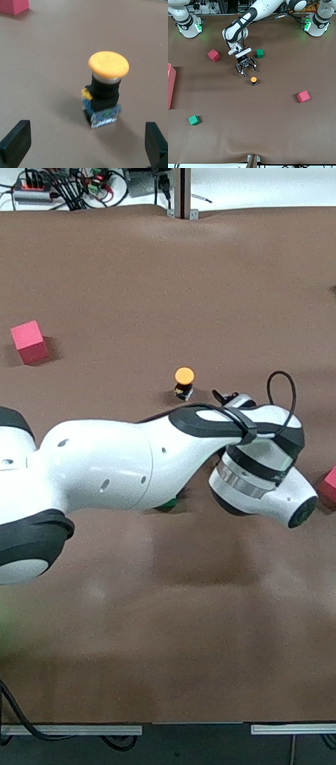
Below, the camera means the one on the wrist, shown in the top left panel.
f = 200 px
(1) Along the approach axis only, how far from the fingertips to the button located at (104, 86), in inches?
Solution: 1.0 in
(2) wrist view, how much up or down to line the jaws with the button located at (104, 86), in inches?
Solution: up 1.3 in
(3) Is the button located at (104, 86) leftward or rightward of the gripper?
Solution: right
